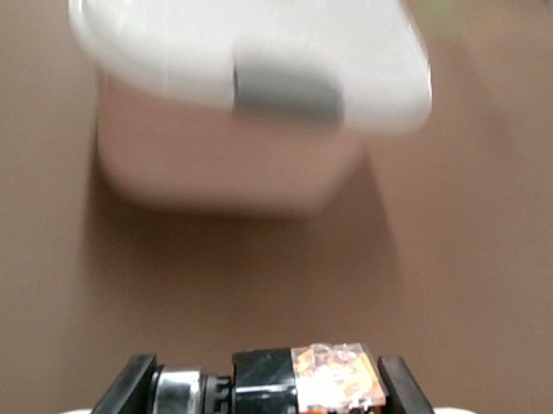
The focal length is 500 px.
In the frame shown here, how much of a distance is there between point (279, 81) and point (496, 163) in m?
0.406

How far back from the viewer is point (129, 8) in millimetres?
289

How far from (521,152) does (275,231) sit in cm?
39.1

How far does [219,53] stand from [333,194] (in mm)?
213

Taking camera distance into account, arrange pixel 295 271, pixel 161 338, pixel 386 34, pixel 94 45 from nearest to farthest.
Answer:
pixel 94 45
pixel 161 338
pixel 386 34
pixel 295 271

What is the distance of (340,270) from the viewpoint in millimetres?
421

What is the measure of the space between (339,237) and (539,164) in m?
0.349

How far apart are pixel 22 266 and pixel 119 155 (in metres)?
0.106

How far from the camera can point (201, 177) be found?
31.4 cm

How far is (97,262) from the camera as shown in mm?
358

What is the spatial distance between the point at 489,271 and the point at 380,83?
0.246 meters

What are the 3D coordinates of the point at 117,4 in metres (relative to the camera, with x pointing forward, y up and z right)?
(0.288, 0.117, -0.092)

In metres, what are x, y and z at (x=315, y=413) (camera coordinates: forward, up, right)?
(0.121, -0.049, 0.009)

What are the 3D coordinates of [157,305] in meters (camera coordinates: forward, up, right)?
(0.352, -0.067, -0.081)

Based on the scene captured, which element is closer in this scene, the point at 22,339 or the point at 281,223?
the point at 22,339

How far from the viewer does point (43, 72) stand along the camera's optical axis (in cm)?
44.9

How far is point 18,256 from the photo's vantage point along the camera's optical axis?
0.343m

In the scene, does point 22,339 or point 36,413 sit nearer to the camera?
point 36,413

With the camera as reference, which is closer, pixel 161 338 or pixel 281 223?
pixel 161 338

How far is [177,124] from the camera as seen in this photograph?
0.874 ft

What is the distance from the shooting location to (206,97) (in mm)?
265

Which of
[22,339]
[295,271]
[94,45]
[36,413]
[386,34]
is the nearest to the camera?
[94,45]

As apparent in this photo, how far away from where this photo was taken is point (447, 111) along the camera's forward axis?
2.073 feet
